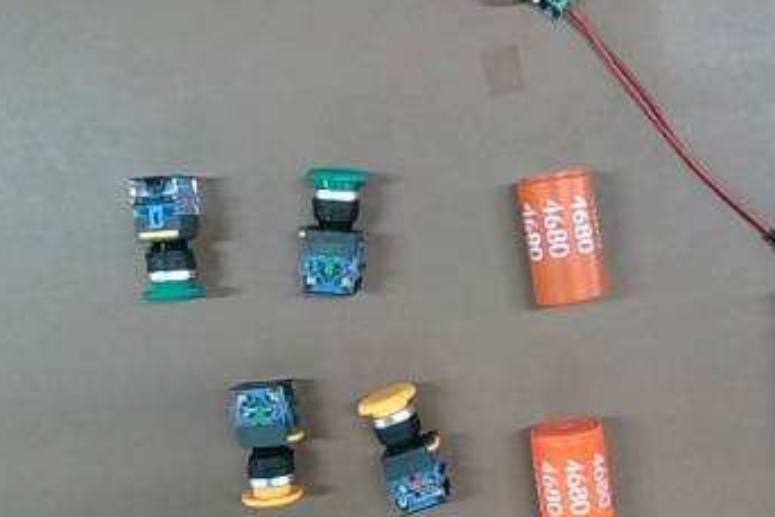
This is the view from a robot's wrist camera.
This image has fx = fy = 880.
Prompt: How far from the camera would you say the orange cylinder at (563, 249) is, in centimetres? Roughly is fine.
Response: That's 53 cm.

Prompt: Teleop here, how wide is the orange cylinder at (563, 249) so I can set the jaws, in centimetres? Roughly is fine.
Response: It's about 4 cm across.

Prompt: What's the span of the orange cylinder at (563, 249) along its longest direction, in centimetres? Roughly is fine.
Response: About 8 cm.

